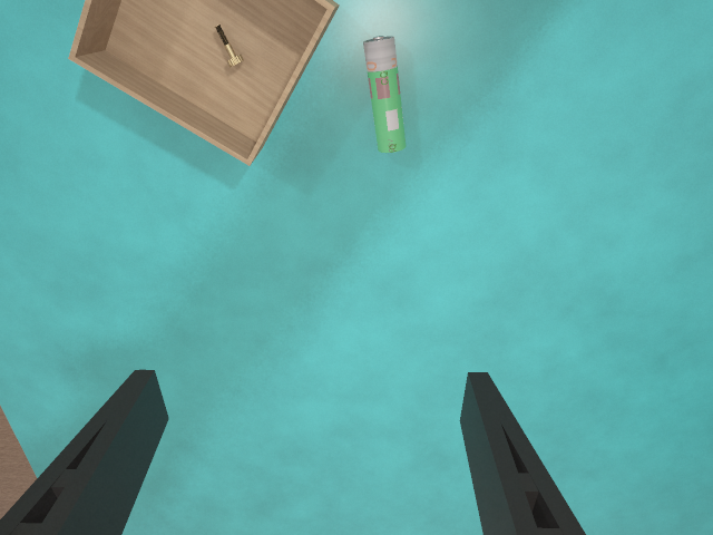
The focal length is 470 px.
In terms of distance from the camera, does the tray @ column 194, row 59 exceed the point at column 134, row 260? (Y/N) N
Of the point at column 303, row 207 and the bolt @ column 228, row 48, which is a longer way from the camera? the point at column 303, row 207
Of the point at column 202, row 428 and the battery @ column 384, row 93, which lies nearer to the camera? the battery @ column 384, row 93
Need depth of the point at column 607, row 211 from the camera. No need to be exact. around 13 inches
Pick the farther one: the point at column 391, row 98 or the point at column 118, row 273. the point at column 118, row 273
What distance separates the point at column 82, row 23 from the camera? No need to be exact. around 10 inches
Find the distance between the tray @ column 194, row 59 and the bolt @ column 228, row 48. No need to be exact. around 1 inch
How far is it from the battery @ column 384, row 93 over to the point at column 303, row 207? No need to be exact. around 4 inches
